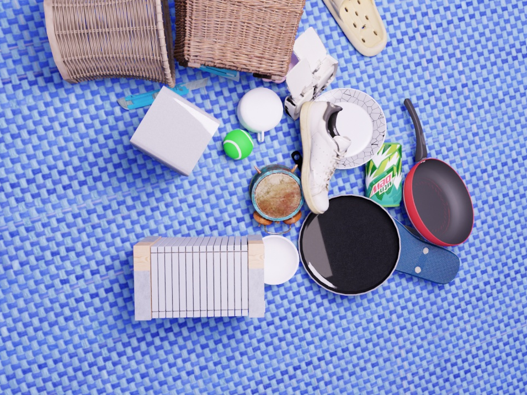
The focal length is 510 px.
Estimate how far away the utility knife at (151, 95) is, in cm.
107.7
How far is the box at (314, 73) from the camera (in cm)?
107.2
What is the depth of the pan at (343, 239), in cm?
114.5
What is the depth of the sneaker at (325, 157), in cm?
107.2
